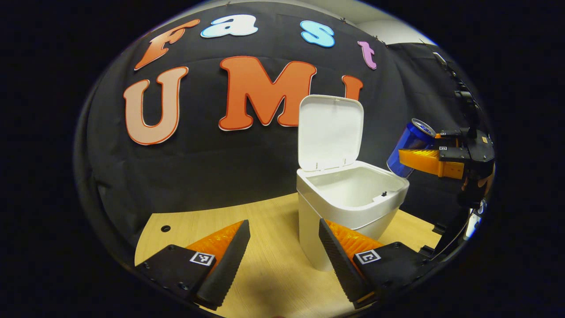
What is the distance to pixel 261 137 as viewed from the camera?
21.41 inches

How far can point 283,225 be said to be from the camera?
0.504 metres

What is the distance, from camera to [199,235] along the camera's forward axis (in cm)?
40.5

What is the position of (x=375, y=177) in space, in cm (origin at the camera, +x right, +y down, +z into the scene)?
(25.1, 5.0, 31.5)

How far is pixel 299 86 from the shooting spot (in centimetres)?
51.4

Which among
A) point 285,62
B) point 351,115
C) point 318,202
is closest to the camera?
point 318,202

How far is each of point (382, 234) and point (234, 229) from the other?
53.6 cm

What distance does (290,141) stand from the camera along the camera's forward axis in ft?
2.010

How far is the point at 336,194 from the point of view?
401 millimetres

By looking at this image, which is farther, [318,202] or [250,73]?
[250,73]

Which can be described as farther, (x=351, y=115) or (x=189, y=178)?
(x=189, y=178)

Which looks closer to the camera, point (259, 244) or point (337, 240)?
point (337, 240)

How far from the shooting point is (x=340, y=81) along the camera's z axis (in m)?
0.555

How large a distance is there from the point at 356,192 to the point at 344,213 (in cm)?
26.2

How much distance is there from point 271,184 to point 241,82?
505 mm

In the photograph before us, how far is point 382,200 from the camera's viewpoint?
0.173 m

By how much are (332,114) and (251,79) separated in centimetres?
33.7

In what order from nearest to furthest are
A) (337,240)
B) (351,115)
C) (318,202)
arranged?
(337,240)
(318,202)
(351,115)

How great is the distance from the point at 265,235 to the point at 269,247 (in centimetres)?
6.5

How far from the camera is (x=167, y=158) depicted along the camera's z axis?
1.299 ft

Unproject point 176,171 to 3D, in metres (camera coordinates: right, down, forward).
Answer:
(-0.401, 0.044, 0.430)

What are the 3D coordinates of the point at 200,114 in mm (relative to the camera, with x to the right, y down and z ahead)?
(-279, -185, 406)

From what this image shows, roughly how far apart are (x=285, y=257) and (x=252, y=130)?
521 mm
